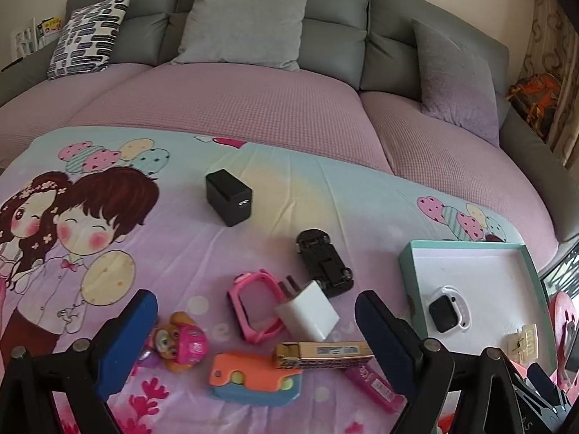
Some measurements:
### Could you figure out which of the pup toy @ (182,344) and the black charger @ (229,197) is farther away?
black charger

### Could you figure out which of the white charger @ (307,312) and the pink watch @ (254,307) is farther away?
pink watch

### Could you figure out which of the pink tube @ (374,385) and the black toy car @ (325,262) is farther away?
black toy car

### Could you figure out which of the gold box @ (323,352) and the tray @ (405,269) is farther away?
tray

